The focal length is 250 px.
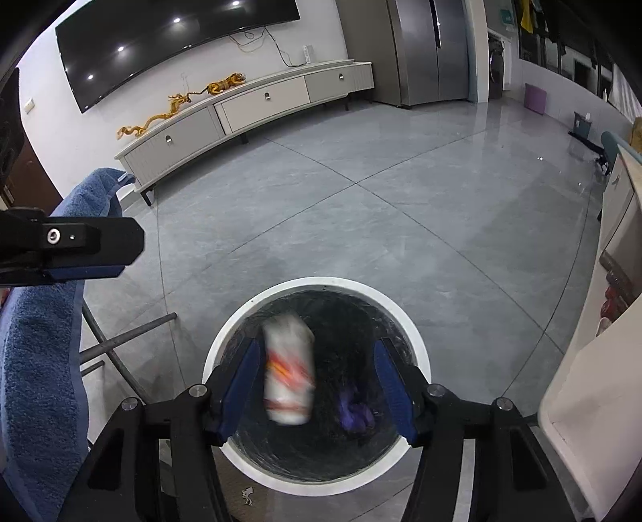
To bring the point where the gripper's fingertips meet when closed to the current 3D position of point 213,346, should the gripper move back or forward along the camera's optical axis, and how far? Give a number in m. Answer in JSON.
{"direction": "forward", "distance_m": 0.152}

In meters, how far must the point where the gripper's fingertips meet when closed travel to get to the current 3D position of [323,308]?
0.202

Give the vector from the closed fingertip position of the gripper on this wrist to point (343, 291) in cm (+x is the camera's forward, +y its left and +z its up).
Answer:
(16.6, -3.0, 2.2)

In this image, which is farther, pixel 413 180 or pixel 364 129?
pixel 364 129

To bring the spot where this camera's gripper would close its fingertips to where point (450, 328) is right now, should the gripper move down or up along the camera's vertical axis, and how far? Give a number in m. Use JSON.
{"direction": "down", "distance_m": 0.075}

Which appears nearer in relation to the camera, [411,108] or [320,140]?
[320,140]

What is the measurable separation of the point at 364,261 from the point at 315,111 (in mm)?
1573

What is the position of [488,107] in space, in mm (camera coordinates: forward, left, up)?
(1453, -1589, 1599)

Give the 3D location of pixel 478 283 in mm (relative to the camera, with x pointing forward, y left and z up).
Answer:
(540, -414, -11)

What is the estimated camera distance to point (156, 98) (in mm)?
973

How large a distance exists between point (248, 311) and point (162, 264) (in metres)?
0.749

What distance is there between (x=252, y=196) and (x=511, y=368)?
1055 mm

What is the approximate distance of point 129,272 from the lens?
0.864 m

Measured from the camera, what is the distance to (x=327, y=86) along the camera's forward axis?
1.295 m

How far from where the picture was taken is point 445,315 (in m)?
0.513

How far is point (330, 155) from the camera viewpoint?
1073 mm

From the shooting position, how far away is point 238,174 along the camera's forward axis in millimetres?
1130

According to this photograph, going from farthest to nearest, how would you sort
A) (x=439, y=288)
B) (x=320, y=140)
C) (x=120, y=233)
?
(x=320, y=140) → (x=439, y=288) → (x=120, y=233)

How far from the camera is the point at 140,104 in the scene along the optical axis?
0.937m

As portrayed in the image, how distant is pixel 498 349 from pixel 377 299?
1.317ft

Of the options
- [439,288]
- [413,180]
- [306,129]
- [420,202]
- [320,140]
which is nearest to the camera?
[439,288]

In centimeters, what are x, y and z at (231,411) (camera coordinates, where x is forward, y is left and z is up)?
(7.5, 3.1, -4.7)

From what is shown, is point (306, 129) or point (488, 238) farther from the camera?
point (306, 129)

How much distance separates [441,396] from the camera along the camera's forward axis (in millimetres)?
72

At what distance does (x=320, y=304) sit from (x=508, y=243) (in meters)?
0.659

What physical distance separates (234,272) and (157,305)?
31.2 centimetres

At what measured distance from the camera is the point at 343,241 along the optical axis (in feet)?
2.329
